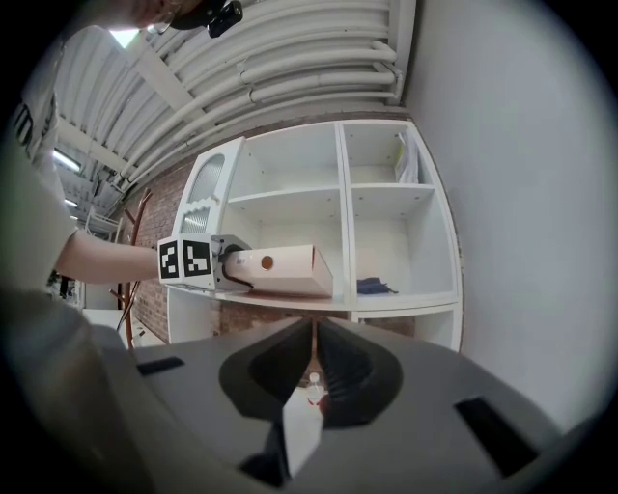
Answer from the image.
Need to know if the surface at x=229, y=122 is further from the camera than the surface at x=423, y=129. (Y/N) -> Y
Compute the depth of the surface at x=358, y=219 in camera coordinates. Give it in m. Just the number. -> 0.578
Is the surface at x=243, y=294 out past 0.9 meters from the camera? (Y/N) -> N
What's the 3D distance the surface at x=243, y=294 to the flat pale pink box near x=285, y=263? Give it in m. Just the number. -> 0.215
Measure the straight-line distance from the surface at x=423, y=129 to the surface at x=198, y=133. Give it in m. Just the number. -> 1.948
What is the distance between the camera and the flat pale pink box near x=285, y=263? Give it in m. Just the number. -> 0.266
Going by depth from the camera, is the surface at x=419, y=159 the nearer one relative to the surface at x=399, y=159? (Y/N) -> Y
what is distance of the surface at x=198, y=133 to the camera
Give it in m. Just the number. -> 1.006
